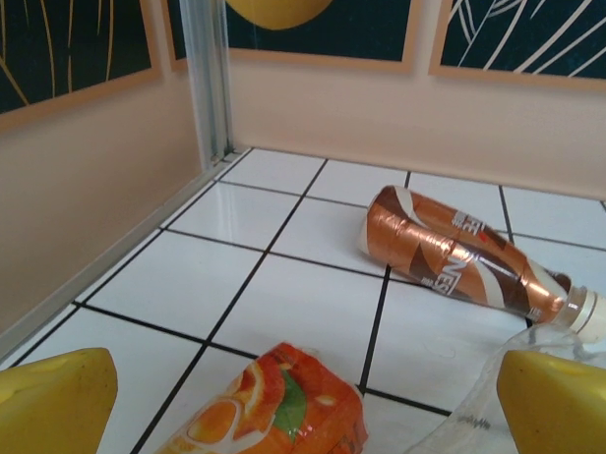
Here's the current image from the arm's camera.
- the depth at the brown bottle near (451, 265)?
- ~25.7 cm
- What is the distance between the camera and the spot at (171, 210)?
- ~39.1 cm
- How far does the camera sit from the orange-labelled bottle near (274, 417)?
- ~14.3 cm
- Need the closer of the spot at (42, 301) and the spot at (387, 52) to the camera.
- The spot at (42, 301)
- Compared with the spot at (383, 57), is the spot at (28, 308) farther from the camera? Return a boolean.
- False
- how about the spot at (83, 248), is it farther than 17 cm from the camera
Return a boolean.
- True
